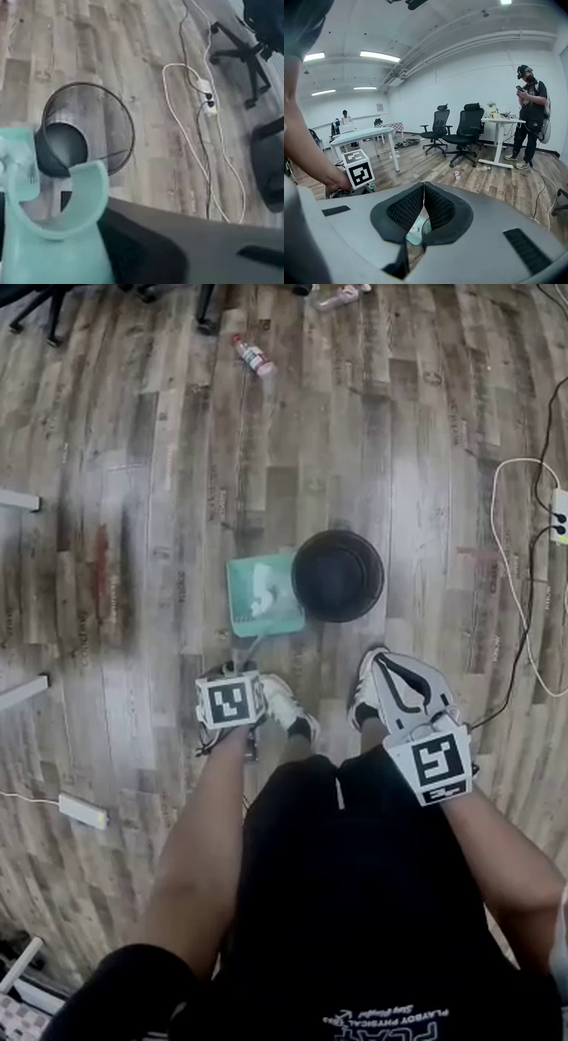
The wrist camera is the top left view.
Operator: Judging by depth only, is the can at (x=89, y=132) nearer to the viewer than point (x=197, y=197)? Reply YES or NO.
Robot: YES.
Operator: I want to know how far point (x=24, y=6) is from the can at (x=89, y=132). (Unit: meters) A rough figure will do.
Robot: 0.68 m.
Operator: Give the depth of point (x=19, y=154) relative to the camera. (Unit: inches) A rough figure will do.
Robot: 23 in.
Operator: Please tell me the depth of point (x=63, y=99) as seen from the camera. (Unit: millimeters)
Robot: 550 mm.
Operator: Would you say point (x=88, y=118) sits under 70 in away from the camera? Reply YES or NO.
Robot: YES.
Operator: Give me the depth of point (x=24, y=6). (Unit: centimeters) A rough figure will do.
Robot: 73 cm.
